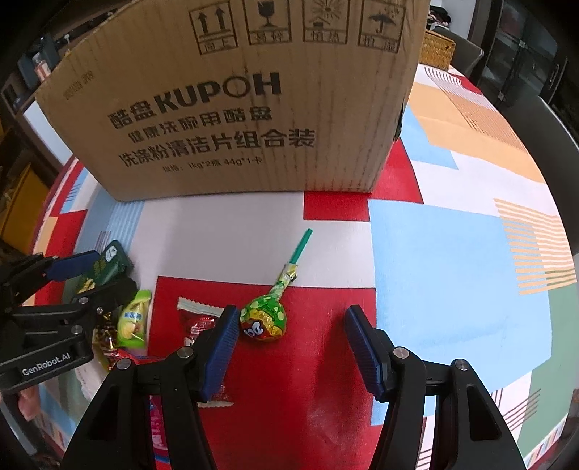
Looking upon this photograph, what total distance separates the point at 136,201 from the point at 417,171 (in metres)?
0.261

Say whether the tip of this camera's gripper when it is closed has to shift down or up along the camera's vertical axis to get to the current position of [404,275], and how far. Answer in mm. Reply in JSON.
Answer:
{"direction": "up", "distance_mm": 19}

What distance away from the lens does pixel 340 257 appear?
5.58 inches

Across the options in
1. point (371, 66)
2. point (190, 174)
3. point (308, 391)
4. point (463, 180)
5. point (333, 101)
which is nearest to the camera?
point (371, 66)

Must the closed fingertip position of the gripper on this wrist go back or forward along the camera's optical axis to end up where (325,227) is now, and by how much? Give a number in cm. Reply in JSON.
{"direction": "forward", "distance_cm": 2.1}

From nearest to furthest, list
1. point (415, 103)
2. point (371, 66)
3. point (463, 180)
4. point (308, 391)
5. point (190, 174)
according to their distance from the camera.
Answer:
point (371, 66), point (308, 391), point (190, 174), point (463, 180), point (415, 103)

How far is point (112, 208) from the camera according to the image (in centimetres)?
17.4

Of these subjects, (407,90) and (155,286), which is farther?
(155,286)

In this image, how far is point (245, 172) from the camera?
13.8 cm

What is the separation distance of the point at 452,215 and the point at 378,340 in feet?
0.448

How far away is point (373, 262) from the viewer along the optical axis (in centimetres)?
13.9

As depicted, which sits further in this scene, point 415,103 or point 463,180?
point 415,103

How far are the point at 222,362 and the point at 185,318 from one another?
2.46 inches

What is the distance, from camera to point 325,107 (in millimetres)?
90

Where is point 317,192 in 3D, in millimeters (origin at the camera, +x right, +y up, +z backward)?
(19, 42, -162)

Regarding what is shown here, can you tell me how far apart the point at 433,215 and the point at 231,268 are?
157mm

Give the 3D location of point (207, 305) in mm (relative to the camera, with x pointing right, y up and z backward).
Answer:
(-53, -35, -129)

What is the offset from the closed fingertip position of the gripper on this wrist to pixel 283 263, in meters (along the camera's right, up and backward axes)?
(-0.006, 0.027, -0.013)

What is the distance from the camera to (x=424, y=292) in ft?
0.421

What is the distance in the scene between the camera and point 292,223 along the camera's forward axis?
153 mm

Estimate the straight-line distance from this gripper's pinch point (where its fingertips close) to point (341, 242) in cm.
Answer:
5.4

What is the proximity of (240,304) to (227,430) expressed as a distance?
0.085 m

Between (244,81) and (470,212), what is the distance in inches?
7.83

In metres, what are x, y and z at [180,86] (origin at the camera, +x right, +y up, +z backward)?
(-0.053, 0.077, -0.074)

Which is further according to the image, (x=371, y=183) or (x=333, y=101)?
(x=371, y=183)

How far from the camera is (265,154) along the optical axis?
0.122 metres

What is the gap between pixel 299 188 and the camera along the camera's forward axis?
0.503ft
